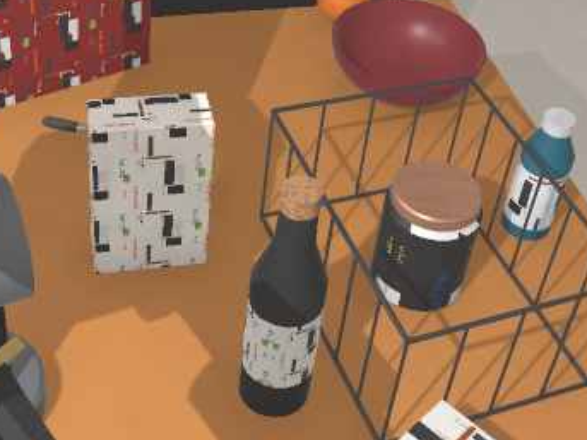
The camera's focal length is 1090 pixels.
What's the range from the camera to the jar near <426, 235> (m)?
0.944 m
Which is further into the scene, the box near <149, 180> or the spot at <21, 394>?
The box near <149, 180>
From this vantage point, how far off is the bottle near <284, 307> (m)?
0.821 m
